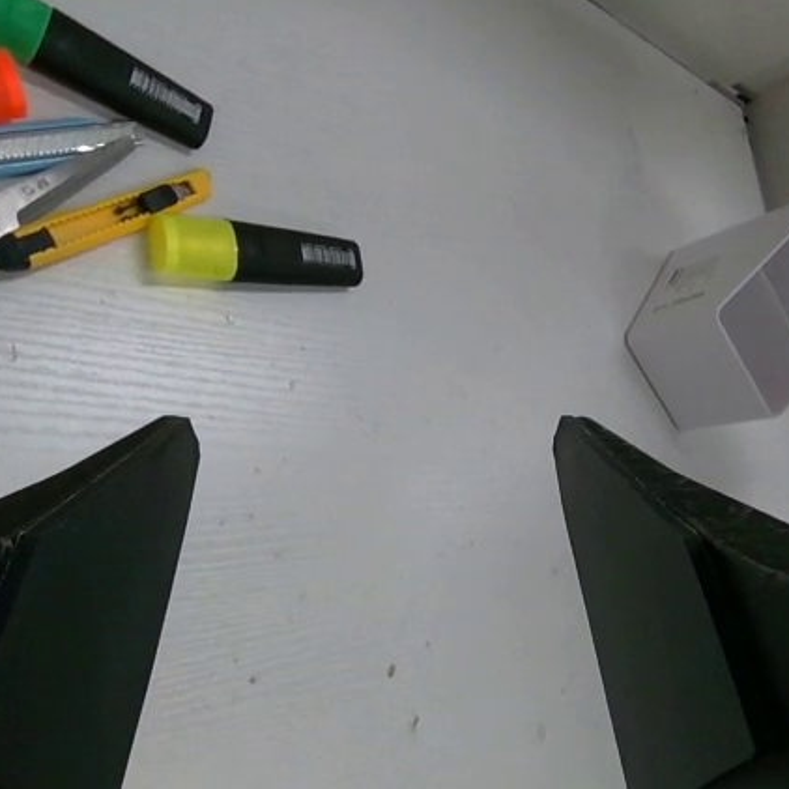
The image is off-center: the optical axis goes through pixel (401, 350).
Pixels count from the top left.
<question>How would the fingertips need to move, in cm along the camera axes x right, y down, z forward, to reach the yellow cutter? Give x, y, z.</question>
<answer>[-12.1, -5.9, 12.3]</answer>
